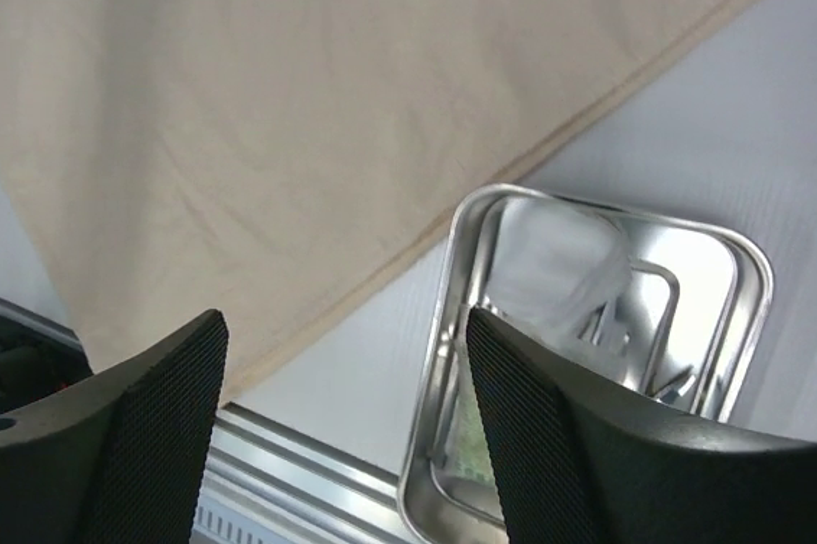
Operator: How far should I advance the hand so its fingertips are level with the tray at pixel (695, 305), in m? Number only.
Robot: 0.094
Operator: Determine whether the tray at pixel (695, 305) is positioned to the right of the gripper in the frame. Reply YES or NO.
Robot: YES
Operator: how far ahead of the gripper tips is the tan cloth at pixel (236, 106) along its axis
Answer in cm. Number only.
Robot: 28.0
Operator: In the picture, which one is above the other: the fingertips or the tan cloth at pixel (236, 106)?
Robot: the tan cloth at pixel (236, 106)
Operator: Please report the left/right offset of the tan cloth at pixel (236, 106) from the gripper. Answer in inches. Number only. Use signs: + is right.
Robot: -3.4
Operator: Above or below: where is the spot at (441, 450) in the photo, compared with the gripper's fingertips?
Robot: below
